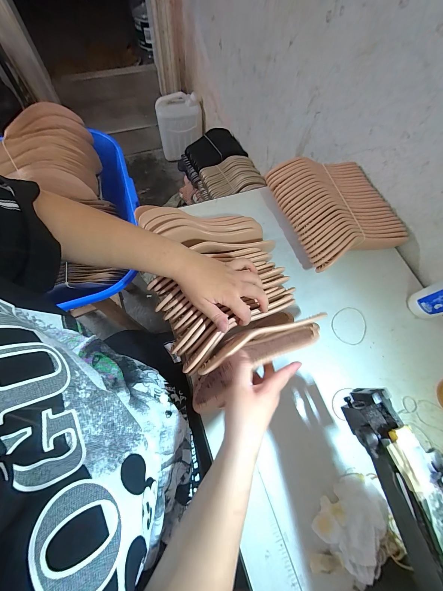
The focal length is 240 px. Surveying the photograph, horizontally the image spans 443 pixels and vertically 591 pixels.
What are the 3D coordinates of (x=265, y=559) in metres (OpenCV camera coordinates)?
(0.063, 0.374, 0.338)

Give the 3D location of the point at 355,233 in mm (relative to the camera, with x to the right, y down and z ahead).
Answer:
(257, -118, 457)

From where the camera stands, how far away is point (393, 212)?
0.497 metres

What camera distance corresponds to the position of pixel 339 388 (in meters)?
0.427

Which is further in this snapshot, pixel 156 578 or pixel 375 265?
pixel 375 265

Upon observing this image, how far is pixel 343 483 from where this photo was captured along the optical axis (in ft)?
1.211

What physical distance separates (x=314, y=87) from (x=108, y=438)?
2.712 ft

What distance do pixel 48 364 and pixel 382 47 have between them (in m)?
0.699

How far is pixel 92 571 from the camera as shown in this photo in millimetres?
141

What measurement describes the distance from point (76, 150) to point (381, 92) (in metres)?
0.653

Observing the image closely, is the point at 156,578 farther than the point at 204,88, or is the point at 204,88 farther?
the point at 204,88

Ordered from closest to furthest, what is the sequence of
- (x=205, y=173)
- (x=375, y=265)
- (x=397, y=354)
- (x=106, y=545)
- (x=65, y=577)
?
(x=65, y=577) → (x=106, y=545) → (x=397, y=354) → (x=375, y=265) → (x=205, y=173)

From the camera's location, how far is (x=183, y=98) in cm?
134.4

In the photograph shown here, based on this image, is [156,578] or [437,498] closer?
[437,498]

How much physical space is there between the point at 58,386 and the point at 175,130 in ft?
5.421

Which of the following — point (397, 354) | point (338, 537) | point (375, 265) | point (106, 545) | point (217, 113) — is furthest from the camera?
point (217, 113)

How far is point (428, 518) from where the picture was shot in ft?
0.705

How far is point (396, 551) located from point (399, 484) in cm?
22.5

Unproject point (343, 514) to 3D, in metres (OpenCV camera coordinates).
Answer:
(0.176, 0.315, 0.342)

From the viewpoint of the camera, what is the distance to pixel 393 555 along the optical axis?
340mm

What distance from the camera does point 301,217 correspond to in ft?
1.562

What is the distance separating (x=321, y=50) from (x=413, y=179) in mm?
388

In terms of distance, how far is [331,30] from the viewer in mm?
514
